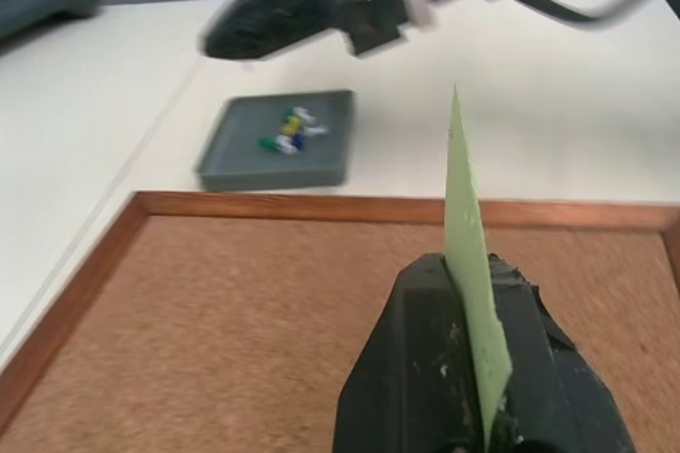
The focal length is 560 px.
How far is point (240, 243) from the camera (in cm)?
27.4
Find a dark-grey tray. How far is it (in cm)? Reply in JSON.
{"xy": [236, 171], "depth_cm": 32.0}
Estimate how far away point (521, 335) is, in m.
0.068
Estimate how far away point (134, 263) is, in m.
0.271
